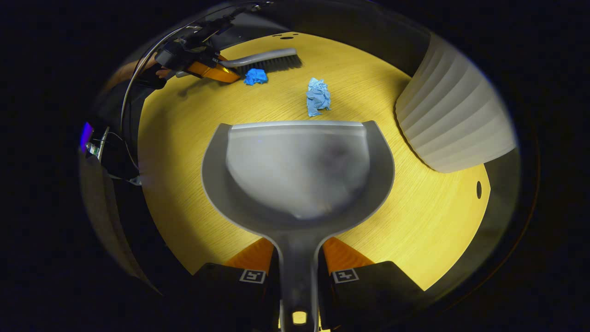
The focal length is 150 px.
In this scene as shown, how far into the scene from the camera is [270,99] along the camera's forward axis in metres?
0.210

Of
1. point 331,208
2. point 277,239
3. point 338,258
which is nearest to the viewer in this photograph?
point 338,258

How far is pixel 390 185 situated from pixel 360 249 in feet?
0.318

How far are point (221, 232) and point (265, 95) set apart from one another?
24.2 cm

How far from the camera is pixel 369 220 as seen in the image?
0.505 ft

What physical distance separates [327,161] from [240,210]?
4.66 inches

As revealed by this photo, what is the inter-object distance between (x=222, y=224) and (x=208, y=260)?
0.250 ft

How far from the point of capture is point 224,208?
0.126 meters

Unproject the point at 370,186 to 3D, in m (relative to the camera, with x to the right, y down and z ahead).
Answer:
(0.084, 0.021, 0.150)

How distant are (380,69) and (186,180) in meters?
0.481

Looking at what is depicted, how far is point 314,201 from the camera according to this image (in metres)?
0.160

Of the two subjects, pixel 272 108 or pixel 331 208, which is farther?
pixel 272 108

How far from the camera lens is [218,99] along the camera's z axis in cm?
21.9

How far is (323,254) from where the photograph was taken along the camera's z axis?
0.313 ft

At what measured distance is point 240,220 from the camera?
0.127 meters

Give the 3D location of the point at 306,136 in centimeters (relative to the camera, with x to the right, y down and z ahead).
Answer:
(1.4, -4.7, 18.3)

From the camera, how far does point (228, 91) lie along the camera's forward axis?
224 mm

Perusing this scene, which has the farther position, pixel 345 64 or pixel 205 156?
pixel 345 64

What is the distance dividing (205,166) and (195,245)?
0.139m

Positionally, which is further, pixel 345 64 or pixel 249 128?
pixel 345 64

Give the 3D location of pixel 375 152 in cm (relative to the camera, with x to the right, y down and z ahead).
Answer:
(9.6, -2.3, 15.7)

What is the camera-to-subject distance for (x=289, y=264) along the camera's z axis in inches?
3.62

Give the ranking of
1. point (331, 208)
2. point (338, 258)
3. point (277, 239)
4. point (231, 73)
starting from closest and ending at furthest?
point (338, 258) → point (277, 239) → point (331, 208) → point (231, 73)
